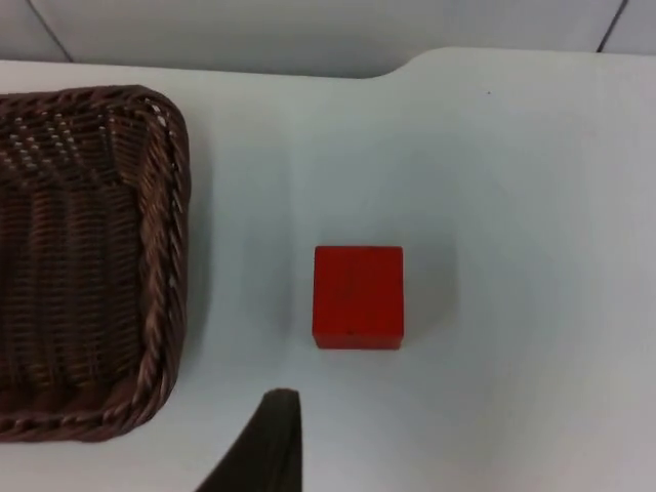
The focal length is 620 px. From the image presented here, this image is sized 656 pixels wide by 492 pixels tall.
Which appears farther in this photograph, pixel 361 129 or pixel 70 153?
pixel 361 129

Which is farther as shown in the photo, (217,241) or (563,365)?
(217,241)

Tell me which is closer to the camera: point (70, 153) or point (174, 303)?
point (174, 303)

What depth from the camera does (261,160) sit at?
420 mm

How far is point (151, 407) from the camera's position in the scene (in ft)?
0.99

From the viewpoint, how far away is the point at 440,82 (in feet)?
1.41

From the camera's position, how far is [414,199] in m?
0.40

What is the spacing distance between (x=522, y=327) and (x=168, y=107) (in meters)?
0.24

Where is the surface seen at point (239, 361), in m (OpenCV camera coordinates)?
(-0.053, 0.059, 0.377)

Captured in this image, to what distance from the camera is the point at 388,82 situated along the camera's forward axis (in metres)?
0.43

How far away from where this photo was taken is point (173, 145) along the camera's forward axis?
35.0 cm

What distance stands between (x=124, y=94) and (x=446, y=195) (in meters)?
0.20

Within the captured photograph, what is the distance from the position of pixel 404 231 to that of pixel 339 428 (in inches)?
5.07

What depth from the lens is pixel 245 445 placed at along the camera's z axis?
9.2cm

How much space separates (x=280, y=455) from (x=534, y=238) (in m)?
0.33

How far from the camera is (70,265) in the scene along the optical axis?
386 mm

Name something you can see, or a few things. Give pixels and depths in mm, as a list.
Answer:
- red cube [358, 295]: 334 mm

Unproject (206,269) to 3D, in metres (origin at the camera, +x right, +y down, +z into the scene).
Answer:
(-0.076, 0.004, 0.398)
